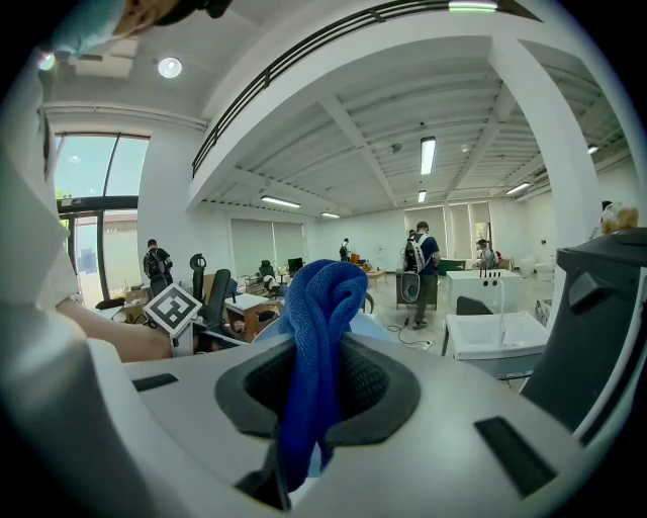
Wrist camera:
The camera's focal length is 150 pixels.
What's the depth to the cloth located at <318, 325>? 0.3ft
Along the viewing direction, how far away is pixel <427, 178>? 10.4ft
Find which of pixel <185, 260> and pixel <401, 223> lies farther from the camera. pixel <401, 223>
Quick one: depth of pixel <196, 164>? 9.3ft
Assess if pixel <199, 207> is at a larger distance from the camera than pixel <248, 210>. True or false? false
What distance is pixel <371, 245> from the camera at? 17.4ft
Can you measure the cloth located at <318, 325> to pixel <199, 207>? 15.3ft
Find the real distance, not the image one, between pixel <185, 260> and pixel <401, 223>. 20.9ft
